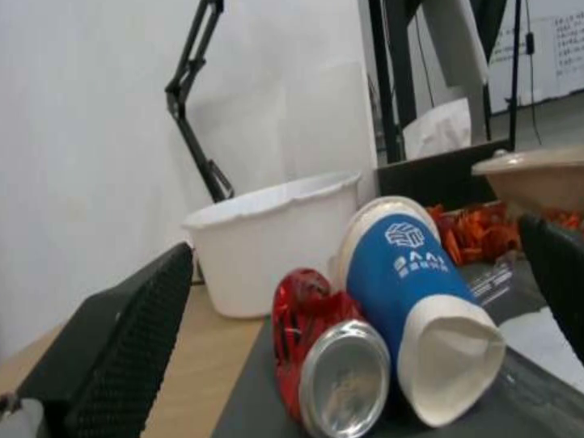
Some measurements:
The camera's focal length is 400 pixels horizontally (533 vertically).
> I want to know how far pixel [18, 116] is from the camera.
875 mm
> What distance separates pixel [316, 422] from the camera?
209 mm
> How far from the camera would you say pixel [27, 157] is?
885 mm
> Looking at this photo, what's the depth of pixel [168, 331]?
108 mm
